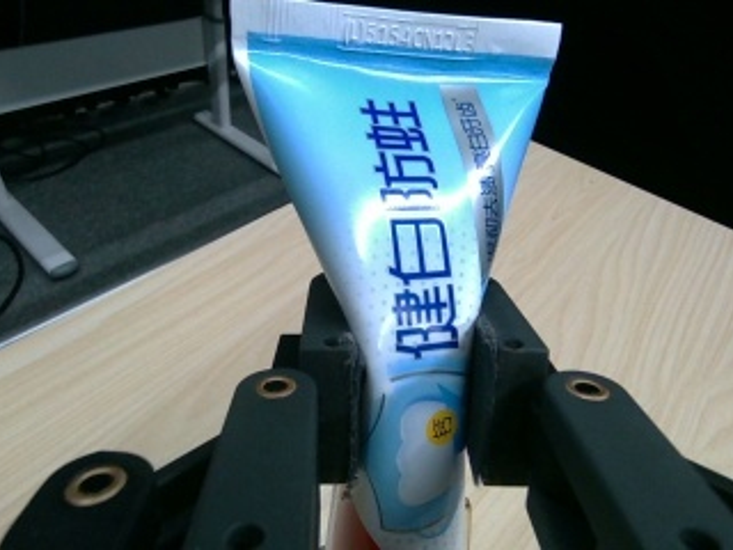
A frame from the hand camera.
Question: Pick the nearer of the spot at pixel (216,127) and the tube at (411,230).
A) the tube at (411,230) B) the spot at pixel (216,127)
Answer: A

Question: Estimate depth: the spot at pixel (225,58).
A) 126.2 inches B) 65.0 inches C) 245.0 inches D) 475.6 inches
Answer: B

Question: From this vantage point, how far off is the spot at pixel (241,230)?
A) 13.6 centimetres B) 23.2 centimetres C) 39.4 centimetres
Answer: C

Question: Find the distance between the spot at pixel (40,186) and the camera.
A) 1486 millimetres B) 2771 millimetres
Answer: A

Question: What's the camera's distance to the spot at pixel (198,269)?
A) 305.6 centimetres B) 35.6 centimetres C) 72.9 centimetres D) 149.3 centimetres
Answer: B

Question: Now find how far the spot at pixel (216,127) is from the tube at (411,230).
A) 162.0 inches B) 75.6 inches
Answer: B

